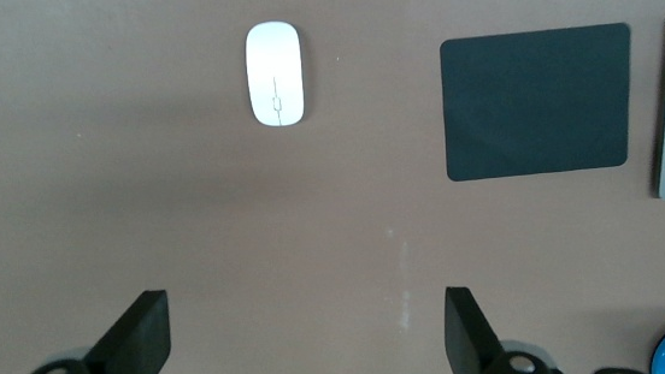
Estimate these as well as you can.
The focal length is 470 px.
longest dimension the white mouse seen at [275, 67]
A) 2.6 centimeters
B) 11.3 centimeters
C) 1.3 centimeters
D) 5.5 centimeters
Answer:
B) 11.3 centimeters
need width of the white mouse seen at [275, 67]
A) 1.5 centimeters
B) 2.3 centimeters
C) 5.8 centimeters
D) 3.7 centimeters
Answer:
C) 5.8 centimeters
